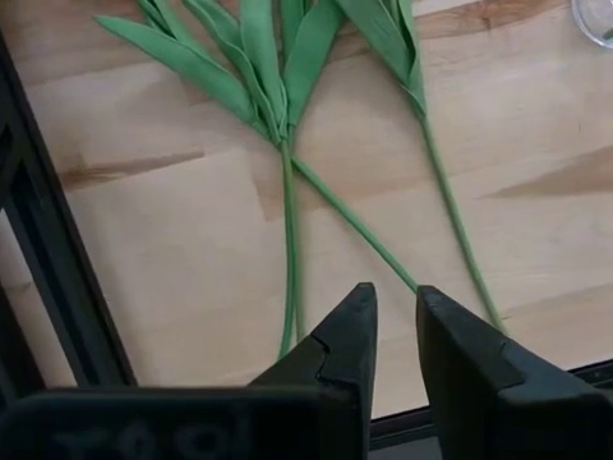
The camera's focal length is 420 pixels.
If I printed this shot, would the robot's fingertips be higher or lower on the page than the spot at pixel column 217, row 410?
Higher.
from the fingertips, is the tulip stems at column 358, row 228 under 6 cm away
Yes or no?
No.
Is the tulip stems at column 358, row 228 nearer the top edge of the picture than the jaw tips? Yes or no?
Yes.
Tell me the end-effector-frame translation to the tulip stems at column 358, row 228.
1.3 cm left; 2.4 cm down; 13.0 cm forward.
